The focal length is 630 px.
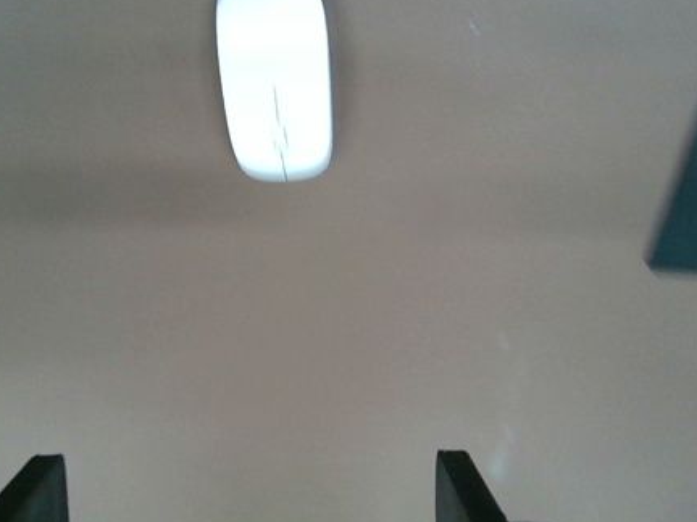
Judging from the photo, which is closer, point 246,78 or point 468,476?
point 468,476

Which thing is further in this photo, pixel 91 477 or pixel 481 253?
pixel 91 477

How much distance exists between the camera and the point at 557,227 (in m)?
0.398

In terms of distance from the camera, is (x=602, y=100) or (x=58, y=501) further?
(x=602, y=100)

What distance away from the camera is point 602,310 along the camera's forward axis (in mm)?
432

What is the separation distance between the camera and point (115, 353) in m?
0.431

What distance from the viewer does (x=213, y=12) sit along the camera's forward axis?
1.053 ft

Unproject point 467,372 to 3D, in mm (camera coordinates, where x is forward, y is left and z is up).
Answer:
(454, -82, -78)

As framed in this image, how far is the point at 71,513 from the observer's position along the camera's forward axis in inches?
20.03

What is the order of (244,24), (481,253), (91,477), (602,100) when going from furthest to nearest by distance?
(91,477) → (481,253) → (602,100) → (244,24)

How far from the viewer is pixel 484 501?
0.417ft

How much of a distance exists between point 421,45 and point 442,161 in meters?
0.069

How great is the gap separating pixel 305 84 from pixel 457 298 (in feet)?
0.587

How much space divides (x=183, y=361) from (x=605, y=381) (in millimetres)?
300

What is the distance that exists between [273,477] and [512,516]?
0.200 metres

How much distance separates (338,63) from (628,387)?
31.2 cm

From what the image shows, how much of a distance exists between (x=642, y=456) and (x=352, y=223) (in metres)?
0.305

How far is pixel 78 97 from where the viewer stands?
0.338 meters

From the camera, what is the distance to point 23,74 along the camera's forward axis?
0.329m

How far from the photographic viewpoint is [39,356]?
42.9cm

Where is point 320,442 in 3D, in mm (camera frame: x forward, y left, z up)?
(482, 22, -137)

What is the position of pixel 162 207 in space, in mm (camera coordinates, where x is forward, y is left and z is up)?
(376, 115, 33)

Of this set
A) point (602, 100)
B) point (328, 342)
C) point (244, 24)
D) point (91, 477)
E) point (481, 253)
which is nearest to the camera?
point (244, 24)
